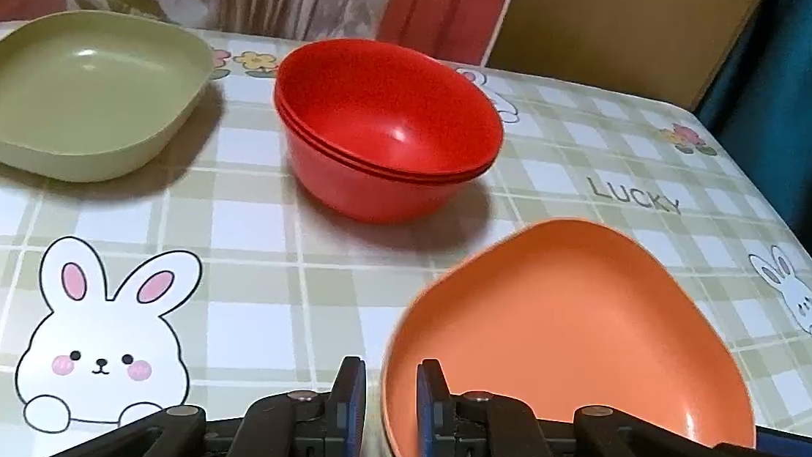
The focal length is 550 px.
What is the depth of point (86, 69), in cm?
29.2
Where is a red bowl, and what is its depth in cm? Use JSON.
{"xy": [367, 197], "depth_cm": 24.4}
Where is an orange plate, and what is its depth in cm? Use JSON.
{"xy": [566, 316], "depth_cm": 21.2}
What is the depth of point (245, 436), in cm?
8.3
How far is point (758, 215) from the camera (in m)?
0.424
